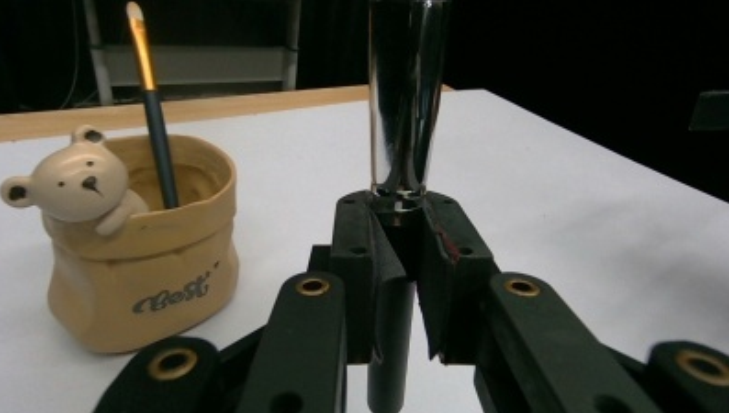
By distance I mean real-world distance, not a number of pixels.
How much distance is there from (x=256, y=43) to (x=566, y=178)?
1.55 m

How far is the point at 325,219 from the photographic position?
292 mm

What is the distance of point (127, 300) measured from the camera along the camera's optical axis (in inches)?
6.37

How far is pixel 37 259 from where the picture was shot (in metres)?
0.21

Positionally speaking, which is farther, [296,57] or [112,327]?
[296,57]

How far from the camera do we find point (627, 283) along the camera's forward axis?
0.974ft

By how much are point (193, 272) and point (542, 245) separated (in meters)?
0.26

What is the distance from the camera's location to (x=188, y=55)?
153.2 cm

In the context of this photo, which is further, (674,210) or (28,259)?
(674,210)

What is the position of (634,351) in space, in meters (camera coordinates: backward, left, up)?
(-0.242, -0.163, -0.087)

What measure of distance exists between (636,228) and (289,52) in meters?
1.63

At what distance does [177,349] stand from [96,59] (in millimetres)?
1626

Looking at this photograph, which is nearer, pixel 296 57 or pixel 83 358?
pixel 83 358

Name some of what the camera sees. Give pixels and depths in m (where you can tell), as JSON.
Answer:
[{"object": "paintbrush", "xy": [153, 103], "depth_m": 0.187}, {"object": "bear-faced pot", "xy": [144, 252], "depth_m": 0.154}, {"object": "upright makeup brush", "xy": [406, 103]}]

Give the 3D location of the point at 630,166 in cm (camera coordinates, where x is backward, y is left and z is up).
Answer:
(-49.0, -32.4, 4.9)

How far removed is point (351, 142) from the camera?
403 millimetres

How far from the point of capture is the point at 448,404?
0.19 meters

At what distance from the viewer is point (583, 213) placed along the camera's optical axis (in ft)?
1.21
